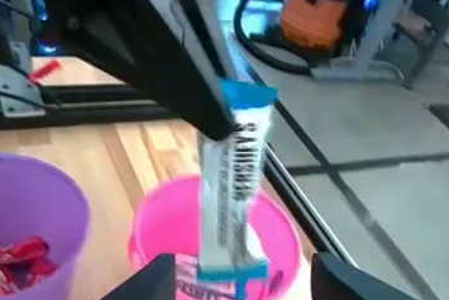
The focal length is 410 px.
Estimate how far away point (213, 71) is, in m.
0.153
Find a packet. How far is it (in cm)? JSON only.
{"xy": [233, 260], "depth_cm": 17.7}
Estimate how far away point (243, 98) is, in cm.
15.7
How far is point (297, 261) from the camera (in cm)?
35.3
